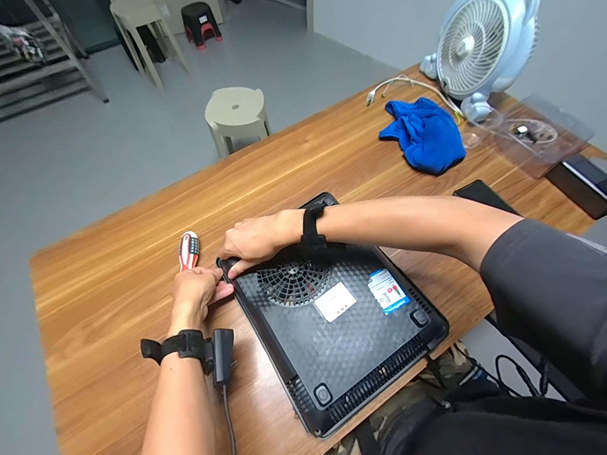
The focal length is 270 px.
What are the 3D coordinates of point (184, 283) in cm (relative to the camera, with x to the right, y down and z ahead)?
(-18.0, 8.5, 40.6)

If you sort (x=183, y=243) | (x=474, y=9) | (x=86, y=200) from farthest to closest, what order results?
(x=86, y=200) → (x=474, y=9) → (x=183, y=243)

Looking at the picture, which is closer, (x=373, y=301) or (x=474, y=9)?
(x=373, y=301)

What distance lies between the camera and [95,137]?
201.8 centimetres

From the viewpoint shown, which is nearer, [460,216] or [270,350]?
[460,216]

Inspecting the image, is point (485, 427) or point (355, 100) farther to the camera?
point (355, 100)

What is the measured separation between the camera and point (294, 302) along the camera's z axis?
43.6 cm

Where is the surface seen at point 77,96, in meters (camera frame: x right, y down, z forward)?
(-1.580, -0.914, 1.873)

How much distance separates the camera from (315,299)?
17.20 inches

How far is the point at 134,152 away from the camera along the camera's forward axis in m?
2.159

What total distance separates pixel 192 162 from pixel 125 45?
3.066 ft

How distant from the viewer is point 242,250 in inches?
16.53

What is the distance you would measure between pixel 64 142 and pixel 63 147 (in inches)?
1.66

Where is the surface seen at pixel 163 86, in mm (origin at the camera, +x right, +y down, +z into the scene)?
(-1047, -1052, 2006)

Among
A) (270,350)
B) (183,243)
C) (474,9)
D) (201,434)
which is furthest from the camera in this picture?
(474,9)

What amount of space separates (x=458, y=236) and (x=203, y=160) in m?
2.318

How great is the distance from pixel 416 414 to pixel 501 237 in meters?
0.421

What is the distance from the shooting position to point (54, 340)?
473mm

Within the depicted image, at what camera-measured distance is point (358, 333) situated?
401 millimetres

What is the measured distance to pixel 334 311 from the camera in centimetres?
42.4

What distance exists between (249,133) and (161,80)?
4.316 feet

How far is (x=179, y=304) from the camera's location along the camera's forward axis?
1.210ft

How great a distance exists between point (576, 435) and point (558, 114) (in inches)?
28.16
